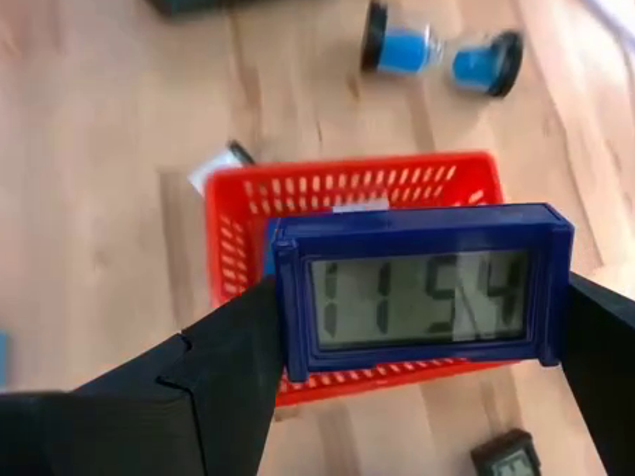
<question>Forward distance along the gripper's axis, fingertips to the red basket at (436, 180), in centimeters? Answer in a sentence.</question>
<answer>The approach depth from the fingertips to the red basket at (436, 180) is about 16.2cm.</answer>
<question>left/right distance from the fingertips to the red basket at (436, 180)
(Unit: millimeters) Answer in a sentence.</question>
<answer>The sideways correction needed to align the end effector with the red basket at (436, 180) is 19mm to the right.</answer>
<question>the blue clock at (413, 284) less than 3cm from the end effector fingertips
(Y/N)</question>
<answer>Y.</answer>
